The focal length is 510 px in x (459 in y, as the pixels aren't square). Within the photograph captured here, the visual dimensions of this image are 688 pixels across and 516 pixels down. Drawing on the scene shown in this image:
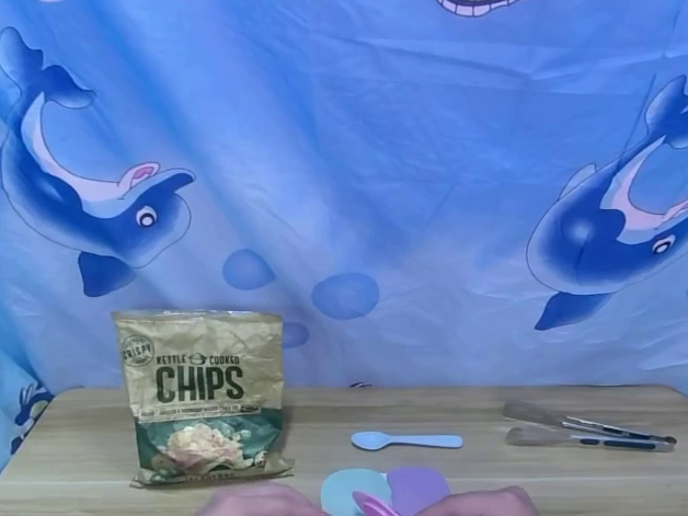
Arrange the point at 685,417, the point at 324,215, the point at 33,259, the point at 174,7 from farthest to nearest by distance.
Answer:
1. the point at 685,417
2. the point at 33,259
3. the point at 324,215
4. the point at 174,7

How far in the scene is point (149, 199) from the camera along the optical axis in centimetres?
60.9

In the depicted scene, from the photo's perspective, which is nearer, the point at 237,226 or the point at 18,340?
the point at 237,226

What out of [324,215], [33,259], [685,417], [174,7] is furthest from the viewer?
[685,417]

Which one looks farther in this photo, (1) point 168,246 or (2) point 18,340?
(2) point 18,340

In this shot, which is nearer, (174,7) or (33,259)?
(174,7)

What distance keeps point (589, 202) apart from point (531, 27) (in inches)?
8.38

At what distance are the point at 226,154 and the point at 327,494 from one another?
0.403 meters

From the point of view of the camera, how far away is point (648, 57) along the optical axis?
1.467 ft

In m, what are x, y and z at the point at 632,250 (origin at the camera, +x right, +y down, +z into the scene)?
(0.341, -0.010, 0.595)

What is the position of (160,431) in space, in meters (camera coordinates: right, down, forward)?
(-0.233, 0.245, 0.635)

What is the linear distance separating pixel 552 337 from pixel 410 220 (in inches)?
11.79

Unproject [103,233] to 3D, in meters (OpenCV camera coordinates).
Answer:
(-0.290, -0.032, 0.629)

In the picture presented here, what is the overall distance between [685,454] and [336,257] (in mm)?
566

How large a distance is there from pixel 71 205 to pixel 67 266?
11.6 centimetres

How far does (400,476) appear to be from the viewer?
1.652 ft

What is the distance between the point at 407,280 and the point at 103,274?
0.397 meters

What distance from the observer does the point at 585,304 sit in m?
0.653

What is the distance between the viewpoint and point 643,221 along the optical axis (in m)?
0.568

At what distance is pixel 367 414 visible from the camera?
75.5cm

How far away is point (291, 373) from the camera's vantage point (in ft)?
2.575

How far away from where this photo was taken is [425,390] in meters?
0.790

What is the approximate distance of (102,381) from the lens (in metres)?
0.822
